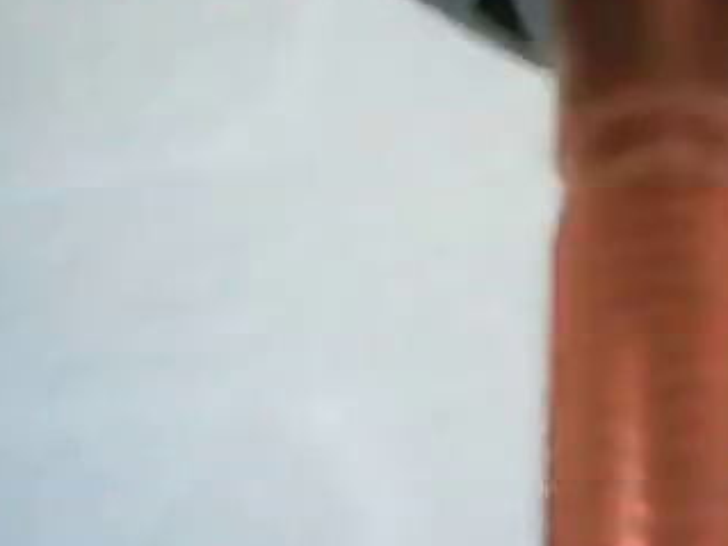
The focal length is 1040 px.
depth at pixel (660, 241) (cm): 8
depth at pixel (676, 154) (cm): 8
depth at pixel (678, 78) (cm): 8
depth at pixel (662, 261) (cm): 7
